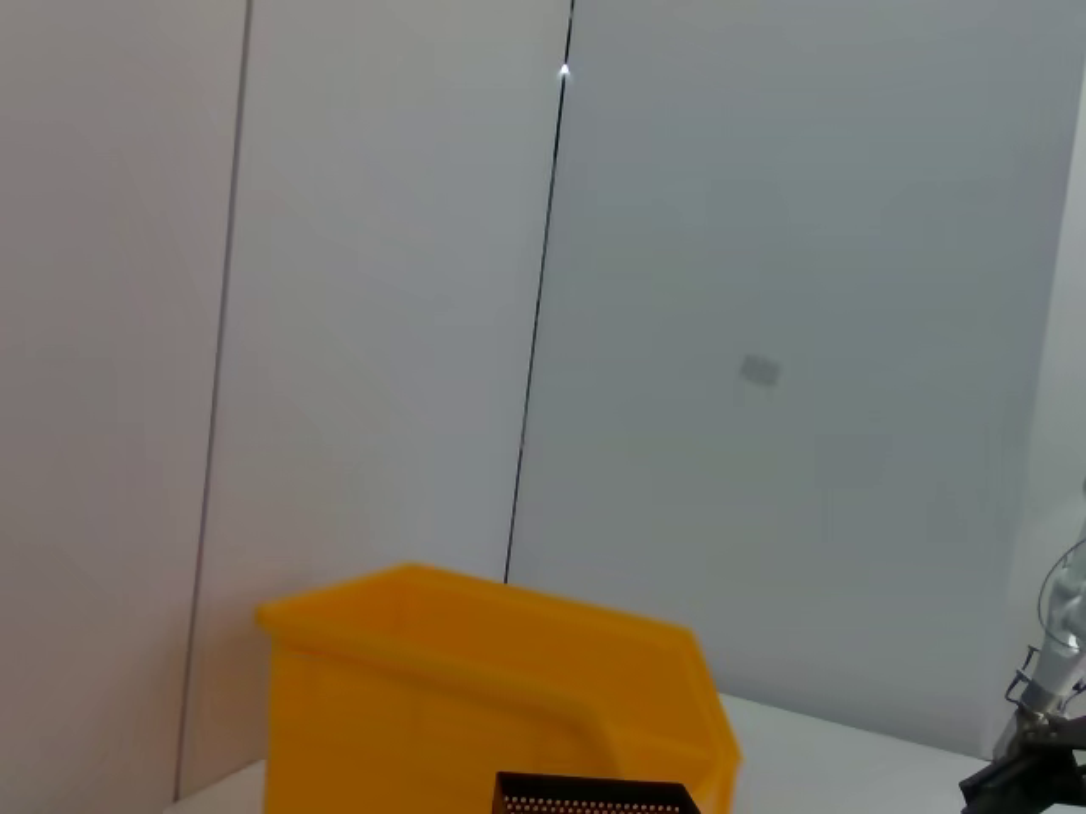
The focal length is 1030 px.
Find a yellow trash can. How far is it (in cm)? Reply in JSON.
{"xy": [494, 696], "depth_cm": 45.2}
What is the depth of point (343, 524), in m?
0.661
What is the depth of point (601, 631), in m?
0.559
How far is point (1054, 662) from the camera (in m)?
1.808
